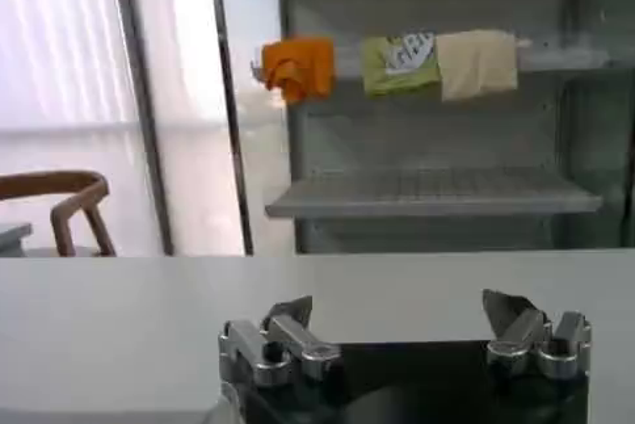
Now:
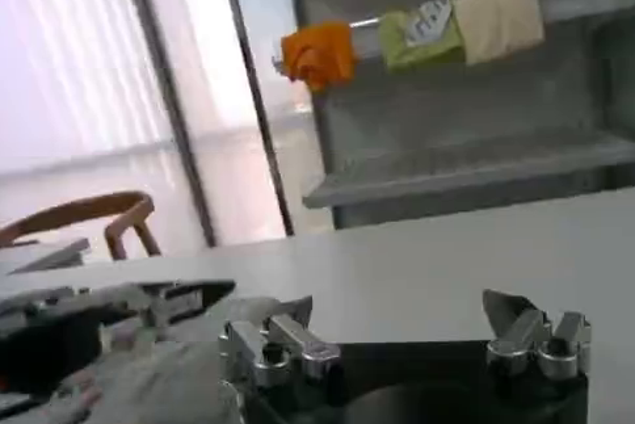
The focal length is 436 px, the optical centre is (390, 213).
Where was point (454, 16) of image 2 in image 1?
[435, 52]
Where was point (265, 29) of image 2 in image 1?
[249, 29]
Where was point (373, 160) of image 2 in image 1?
[340, 175]
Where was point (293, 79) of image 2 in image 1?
[270, 86]
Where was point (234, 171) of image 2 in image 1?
[198, 164]
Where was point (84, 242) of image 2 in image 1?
[27, 227]
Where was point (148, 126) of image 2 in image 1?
[114, 105]
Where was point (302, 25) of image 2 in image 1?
[286, 34]
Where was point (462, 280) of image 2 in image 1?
[404, 330]
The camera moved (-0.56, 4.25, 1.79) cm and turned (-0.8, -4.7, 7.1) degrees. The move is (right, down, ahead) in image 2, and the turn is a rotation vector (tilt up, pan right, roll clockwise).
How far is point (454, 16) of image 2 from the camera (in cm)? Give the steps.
Same point in image 1: (435, 52)
Lens distortion: small
With the camera's turn undone = (435, 52) rotated by (0.8, 4.7, -7.1) degrees = (451, 37)
Disparity in y = 37 - 16 = 21 px
Pixels from centre = 37 - 213 = -176 px
Depth = (focal length * move down - pixels from centre * move ahead) / disparity = (436 * 4.25 - (-176) * 1.79) / 21 = (1853 - (-315.04)) / 21 = 2168.04 / 21 = 103.2 cm
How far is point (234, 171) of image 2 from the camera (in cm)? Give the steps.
Same point in image 1: (198, 164)
Lens distortion: small
With the camera's turn undone = (198, 164) rotated by (0.8, 4.7, -7.1) degrees = (234, 181)
Disparity in y = 181 - 171 = 10 px
Pixels from centre = 181 - 213 = -32 px
Depth = (focal length * move down - pixels from centre * move ahead) / disparity = (436 * 4.25 - (-32) * 1.79) / 10 = (1853 - (-57.28)) / 10 = 1910.28 / 10 = 191.0 cm
